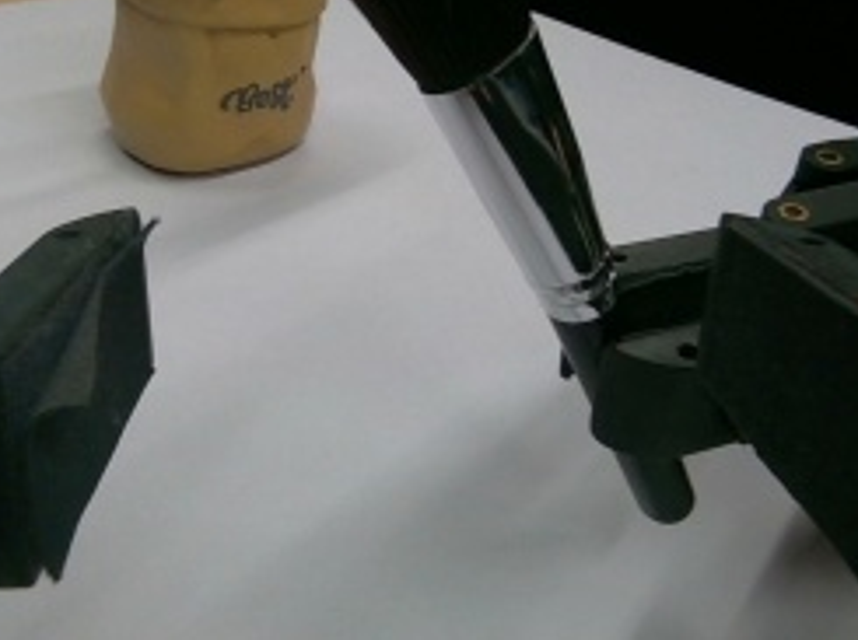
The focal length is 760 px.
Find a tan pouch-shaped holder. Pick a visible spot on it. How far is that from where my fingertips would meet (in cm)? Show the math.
Where the fingertips would meet: pixel (415, 271), depth ≈ 11.4 cm
Tan pouch-shaped holder: pixel (208, 71), depth ≈ 26.5 cm
Ahead = object depth − fingertip depth = 26.5 − 11.4 = 15.1 cm
Right of the fingertips ≈ -5.9 cm
Down from the fingertips ≈ -6.0 cm
Straight-line distance = √(ahead² + right² + down²) = √(15.1² + (-5.9)² + (-6.0)²) = 17.3 cm
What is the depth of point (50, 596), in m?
0.152
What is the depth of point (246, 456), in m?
0.187
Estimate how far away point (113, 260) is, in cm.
9.0
